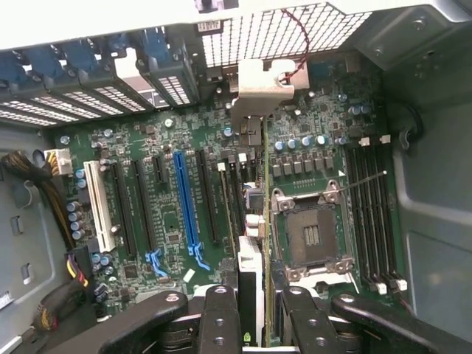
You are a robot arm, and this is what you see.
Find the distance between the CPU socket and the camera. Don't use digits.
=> twenty-nine centimetres
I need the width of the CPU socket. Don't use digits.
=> five centimetres
